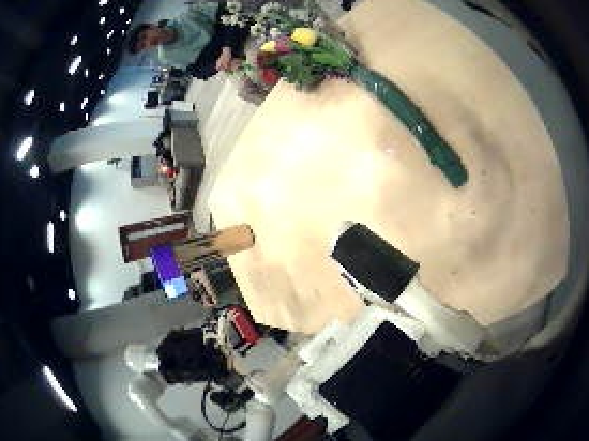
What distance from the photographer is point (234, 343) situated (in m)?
1.660

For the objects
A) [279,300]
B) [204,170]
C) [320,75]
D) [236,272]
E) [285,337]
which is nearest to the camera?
[320,75]

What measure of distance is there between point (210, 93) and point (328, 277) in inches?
136.38

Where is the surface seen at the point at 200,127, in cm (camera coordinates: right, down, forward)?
(-190.8, -185.6, 268.9)

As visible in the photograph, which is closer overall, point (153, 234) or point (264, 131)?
point (264, 131)

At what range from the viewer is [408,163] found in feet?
0.779

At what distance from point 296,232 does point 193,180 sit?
3.385 metres

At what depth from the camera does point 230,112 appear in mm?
1864

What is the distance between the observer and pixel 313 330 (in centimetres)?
49.5

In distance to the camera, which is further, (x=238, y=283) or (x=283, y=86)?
(x=238, y=283)

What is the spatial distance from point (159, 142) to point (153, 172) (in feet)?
4.478

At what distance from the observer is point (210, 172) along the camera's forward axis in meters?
2.540

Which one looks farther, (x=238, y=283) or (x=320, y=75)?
(x=238, y=283)

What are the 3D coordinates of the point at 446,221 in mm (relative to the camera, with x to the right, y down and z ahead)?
(259, 3, 209)

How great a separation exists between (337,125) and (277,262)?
0.444m

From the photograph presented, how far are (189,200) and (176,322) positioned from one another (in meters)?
2.663

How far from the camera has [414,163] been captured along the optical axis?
23.0 cm

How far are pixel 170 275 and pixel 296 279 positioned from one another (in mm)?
1982

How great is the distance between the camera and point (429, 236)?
0.234 meters

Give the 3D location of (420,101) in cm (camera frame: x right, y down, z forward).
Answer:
(22.0, -20.8, 19.0)

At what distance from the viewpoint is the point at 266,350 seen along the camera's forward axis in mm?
2060

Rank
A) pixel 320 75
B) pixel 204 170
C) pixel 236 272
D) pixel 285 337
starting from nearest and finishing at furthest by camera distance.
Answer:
pixel 320 75 → pixel 236 272 → pixel 285 337 → pixel 204 170

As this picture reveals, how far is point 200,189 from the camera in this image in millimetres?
3057
